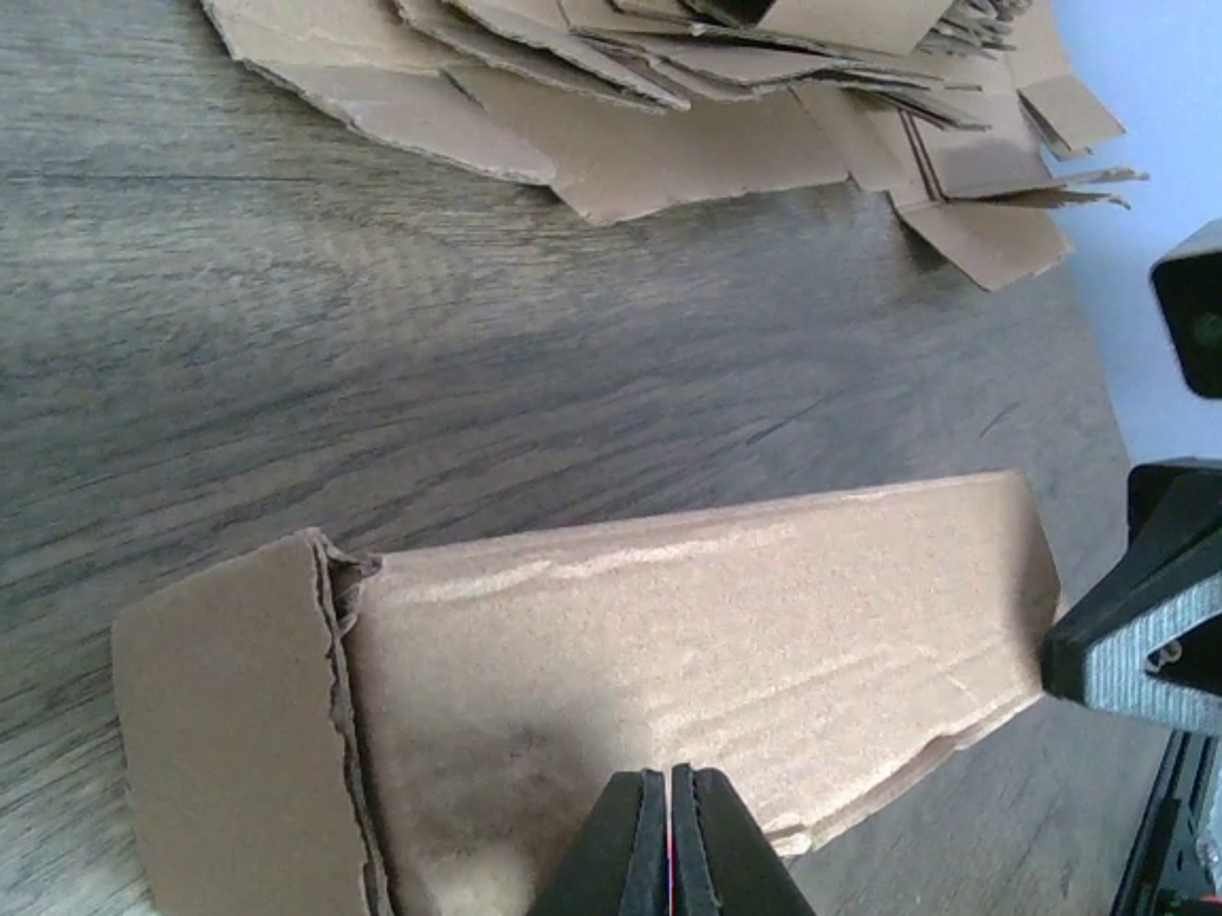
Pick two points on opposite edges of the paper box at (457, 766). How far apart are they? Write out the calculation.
Real span ≈ 15.9 cm
Edge pixels: (130, 794), (1000, 721)
Span in pixels = √((1000 − 130)² + (794 − 721)²) = 873 px
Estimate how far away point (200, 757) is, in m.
0.114
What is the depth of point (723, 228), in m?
0.300
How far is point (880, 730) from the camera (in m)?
0.138
